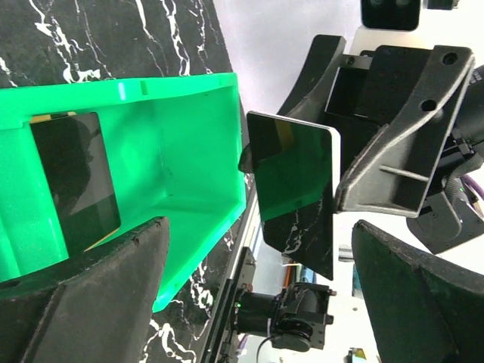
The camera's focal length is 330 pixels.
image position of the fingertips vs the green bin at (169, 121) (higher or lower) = lower
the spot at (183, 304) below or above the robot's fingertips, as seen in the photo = below
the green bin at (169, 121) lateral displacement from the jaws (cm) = 8.1 left
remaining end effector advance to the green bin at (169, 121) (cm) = 14.2
